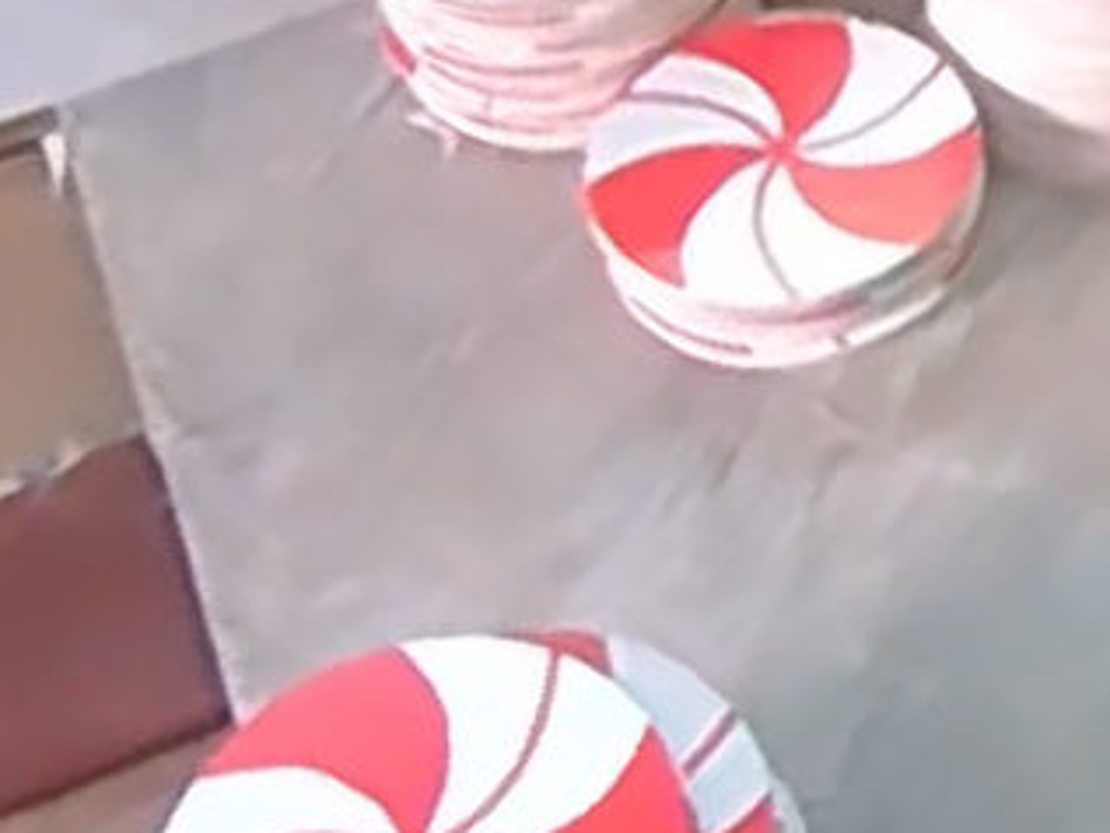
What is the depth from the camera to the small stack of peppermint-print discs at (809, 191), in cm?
68.9
